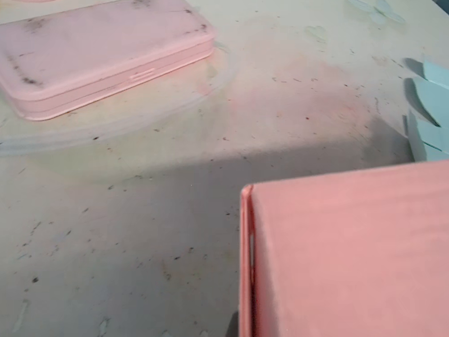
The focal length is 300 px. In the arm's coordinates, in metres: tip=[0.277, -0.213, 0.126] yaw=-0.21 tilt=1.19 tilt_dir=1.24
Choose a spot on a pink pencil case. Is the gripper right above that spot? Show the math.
Pink pencil case: at (60, 60)
Where the gripper would land: (251, 324)
Error right in the image ≈ -0.140 m
Error up in the image ≈ 0.198 m
Image right, in the arm's axes = (cos(yaw), sin(yaw)) = (cos(-0.21), sin(-0.21)) = (0.978, -0.208)
Image up, in the arm's axes = (-sin(yaw), cos(yaw)) = (0.208, 0.978)
Move = error right * image right + error up * image up = -0.140 * (0.978, -0.208) + 0.198 * (0.208, 0.978) = (-0.096, 0.223) m
Goal = tip + move = (0.277, -0.213) + (-0.096, 0.223) = (0.181, 0.010) m
Length of the move = sqrt((-0.096)^2 + 0.223^2) = 0.243 m
Lined up (within 0.02 m)? 0.243 >= 0.02, so no
